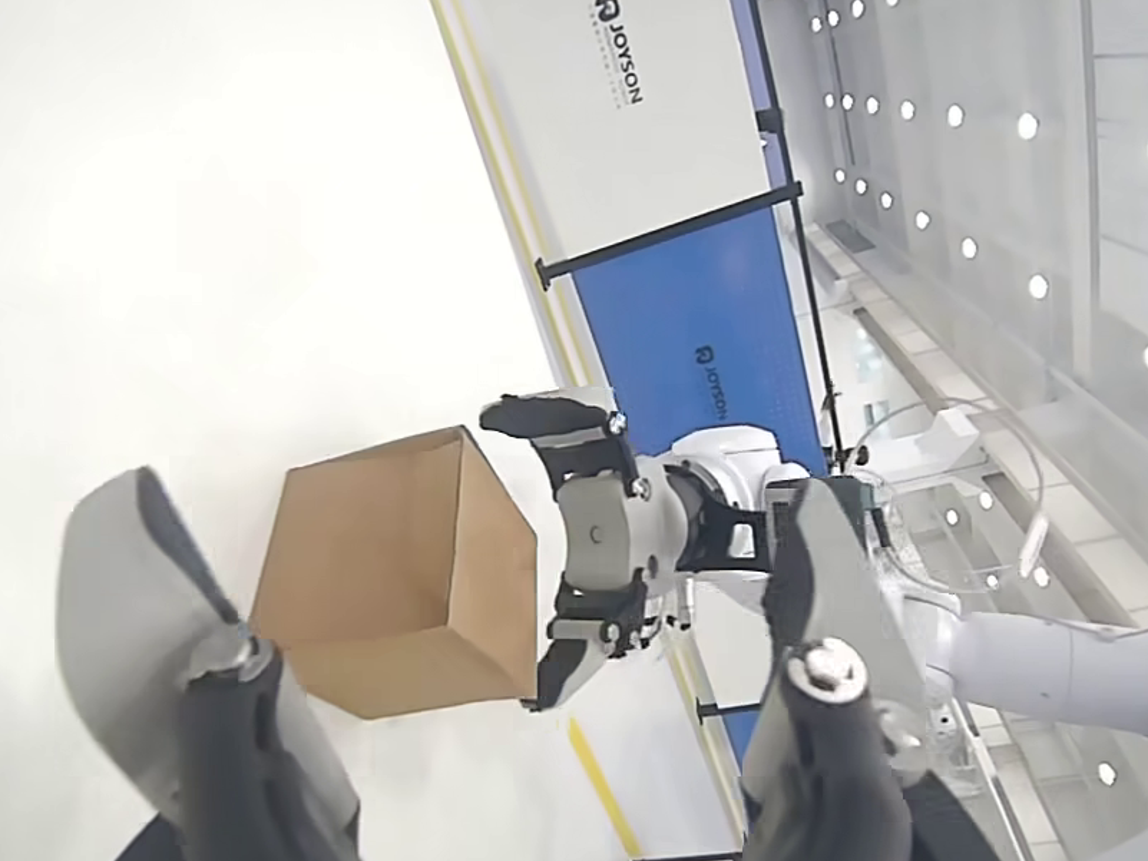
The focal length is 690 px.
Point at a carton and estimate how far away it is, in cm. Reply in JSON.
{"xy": [389, 595], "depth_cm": 23.7}
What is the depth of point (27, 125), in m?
0.19
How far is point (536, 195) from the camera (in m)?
2.99
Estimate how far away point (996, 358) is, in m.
6.32
